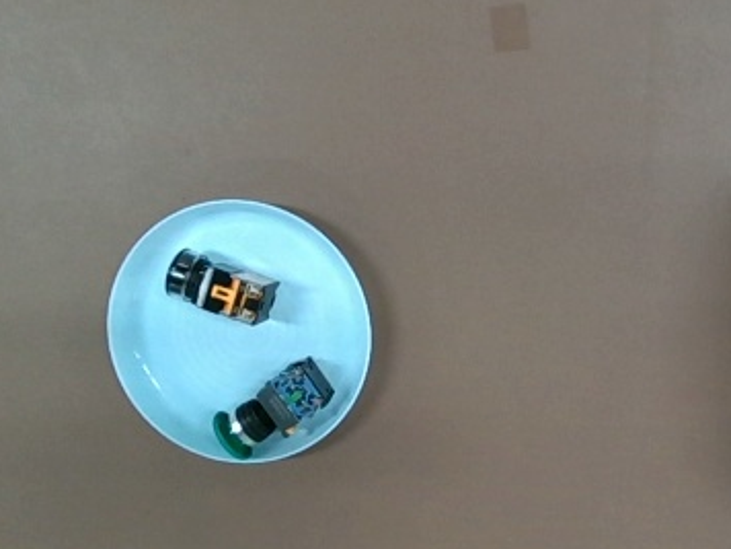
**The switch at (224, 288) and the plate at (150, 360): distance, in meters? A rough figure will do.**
0.09

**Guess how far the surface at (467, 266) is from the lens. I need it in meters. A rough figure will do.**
0.55

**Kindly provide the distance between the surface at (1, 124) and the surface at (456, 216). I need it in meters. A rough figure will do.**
0.33

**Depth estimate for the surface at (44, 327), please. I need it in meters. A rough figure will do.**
0.61

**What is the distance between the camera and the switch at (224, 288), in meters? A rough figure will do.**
0.55

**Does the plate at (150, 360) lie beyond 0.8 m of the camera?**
No.

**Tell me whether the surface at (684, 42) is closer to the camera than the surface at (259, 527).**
Yes.

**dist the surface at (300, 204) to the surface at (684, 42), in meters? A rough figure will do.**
0.28

